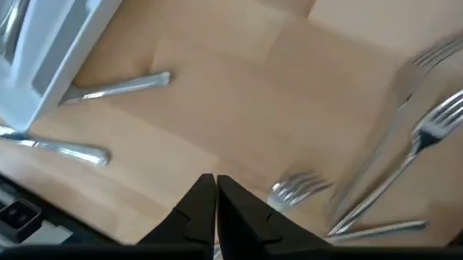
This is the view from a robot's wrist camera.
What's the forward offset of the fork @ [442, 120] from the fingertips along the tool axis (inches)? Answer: 4.2
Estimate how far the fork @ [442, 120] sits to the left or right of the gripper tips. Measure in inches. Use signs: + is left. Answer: -7.2
